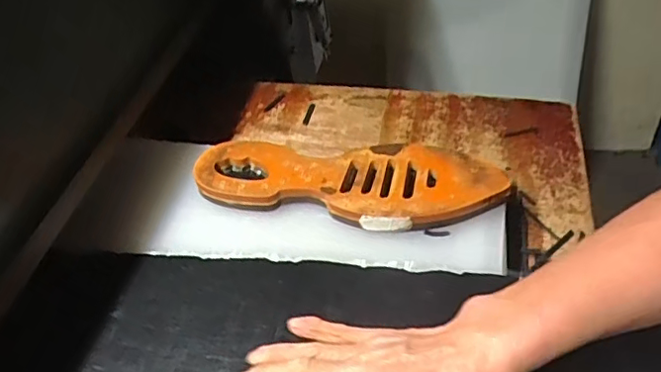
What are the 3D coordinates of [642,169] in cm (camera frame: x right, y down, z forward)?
(89.4, -4.7, 162.9)

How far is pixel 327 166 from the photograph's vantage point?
0.558m

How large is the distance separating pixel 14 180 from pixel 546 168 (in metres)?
0.675

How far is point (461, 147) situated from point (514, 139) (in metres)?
0.059

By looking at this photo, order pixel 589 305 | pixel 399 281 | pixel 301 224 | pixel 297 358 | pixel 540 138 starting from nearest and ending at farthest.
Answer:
1. pixel 589 305
2. pixel 297 358
3. pixel 399 281
4. pixel 301 224
5. pixel 540 138

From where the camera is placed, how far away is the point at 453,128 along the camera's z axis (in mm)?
671

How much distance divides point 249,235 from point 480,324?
0.227 m

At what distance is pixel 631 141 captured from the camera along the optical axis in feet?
6.577

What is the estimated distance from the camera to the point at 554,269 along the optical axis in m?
0.387

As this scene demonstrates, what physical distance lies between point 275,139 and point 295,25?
27.2 centimetres

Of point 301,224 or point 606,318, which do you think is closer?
point 606,318

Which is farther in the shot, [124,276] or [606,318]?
[124,276]

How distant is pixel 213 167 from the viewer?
0.570 metres

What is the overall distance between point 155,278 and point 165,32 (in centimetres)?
38.3

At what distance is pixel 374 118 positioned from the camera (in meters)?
0.705

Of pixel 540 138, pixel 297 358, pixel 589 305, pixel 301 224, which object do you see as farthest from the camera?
pixel 540 138

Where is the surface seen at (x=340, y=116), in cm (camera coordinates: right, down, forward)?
(1.3, -8.7, 71.2)

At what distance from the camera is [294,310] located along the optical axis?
45.9cm

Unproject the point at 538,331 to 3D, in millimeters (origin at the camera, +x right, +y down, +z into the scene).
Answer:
(133, 93, 364)

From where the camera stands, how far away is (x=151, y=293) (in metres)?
0.488

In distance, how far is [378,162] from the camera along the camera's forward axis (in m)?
0.560

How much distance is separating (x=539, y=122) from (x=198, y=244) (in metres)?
0.411

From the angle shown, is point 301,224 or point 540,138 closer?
point 301,224
